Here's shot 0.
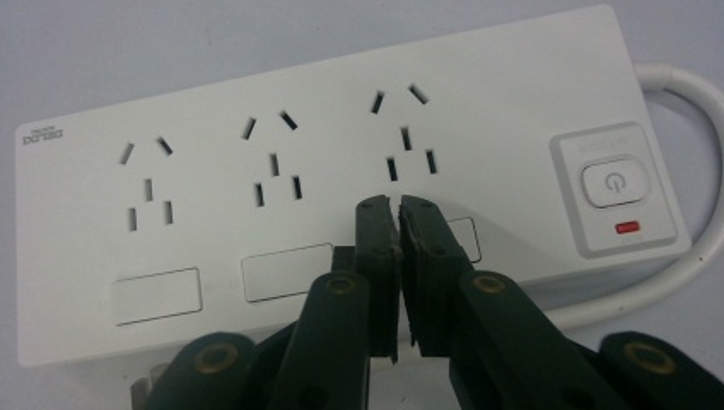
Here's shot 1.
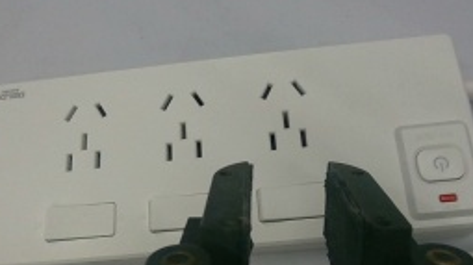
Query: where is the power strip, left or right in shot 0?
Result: Left
